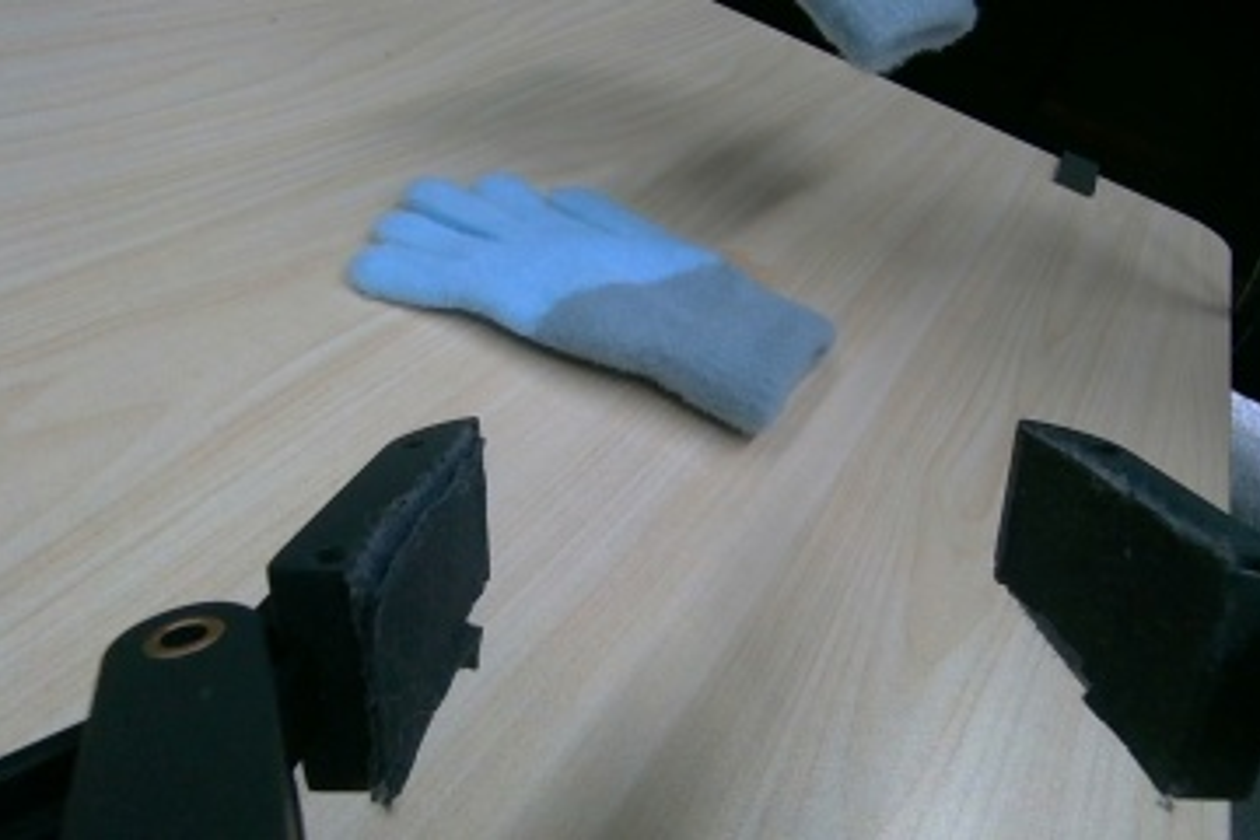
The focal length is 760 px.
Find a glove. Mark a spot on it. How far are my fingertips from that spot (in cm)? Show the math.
Where the fingertips would meet: at (744, 470), depth ~ 11.4 cm
Glove: at (551, 264), depth ~ 21.8 cm
Forward = object depth - fingertip depth = 21.8 - 11.4 = 10.4 cm
Right of the fingertips ~ -4.6 cm
Down from the fingertips ~ -5.2 cm
Total distance = sqrt(forward**2 + right**2 + down**2) = sqrt(10.4**2 + (-4.6)**2 + (-5.2)**2) = 12.5 cm
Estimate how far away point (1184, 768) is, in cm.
7.2
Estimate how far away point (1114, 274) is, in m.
0.325
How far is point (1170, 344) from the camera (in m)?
0.292
